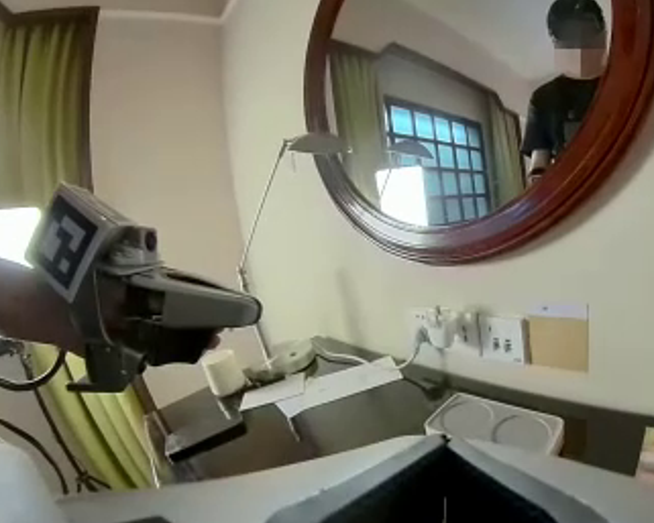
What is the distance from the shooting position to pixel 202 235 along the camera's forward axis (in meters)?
1.46

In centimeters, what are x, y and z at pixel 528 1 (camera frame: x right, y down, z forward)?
(25.1, -39.7, 30.8)

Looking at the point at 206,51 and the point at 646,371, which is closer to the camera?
the point at 646,371

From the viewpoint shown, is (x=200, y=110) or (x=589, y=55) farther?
(x=200, y=110)

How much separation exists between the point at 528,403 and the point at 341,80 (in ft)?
2.68

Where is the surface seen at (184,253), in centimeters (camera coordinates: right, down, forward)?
(-63.1, -3.8, 141.9)

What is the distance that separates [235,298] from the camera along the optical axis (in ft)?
0.86

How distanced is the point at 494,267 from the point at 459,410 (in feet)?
0.79

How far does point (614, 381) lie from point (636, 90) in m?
0.41

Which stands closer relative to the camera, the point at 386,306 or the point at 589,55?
the point at 589,55

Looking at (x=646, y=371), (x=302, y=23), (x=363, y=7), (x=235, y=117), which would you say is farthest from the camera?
(x=235, y=117)

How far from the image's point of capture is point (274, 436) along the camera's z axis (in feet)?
1.80

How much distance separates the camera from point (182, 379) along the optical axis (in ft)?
4.38

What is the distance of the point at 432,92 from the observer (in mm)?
497

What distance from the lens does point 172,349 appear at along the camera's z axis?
0.29 m

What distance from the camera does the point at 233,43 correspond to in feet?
4.45

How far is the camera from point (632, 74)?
20.6 cm

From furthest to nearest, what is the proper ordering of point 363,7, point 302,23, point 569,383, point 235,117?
1. point 235,117
2. point 302,23
3. point 363,7
4. point 569,383

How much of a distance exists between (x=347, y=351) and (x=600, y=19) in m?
0.90

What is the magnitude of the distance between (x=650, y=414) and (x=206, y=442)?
783 mm

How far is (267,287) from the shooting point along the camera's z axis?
1.41 metres

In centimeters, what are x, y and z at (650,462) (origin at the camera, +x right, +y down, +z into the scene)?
(34.2, 24.0, 17.4)

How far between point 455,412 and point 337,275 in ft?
1.79
